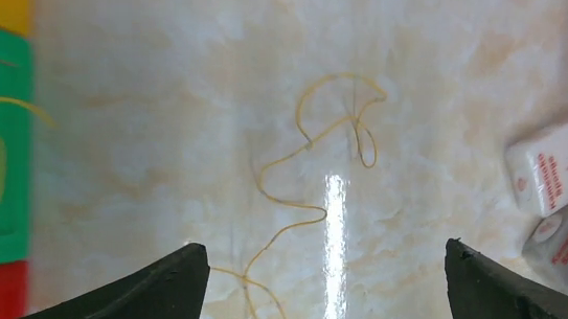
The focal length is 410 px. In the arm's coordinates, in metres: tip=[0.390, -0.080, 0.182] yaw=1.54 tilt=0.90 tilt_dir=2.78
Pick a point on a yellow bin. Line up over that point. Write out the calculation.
Yellow bin: at (9, 19)
Going straight down, the gripper lands at: (244, 218)
Offset right in the picture: about -0.126 m
Offset up in the picture: about 0.109 m
Picture right, in the arm's axes = (cos(yaw), sin(yaw)) = (cos(1.54), sin(1.54)) = (0.031, 1.000)
Picture up, in the arm's axes = (-sin(yaw), cos(yaw)) = (-1.000, 0.031)
Move = offset right * picture right + offset up * picture up = -0.126 * (0.031, 1.000) + 0.109 * (-1.000, 0.031) = (-0.113, -0.123) m
Goal = tip + move = (0.390, -0.080) + (-0.113, -0.123) = (0.277, -0.203) m
Distance to move = sqrt((-0.113)^2 + (-0.123)^2) = 0.167 m
Already lined up (within 0.02 m)? 0.167 >= 0.02, so no
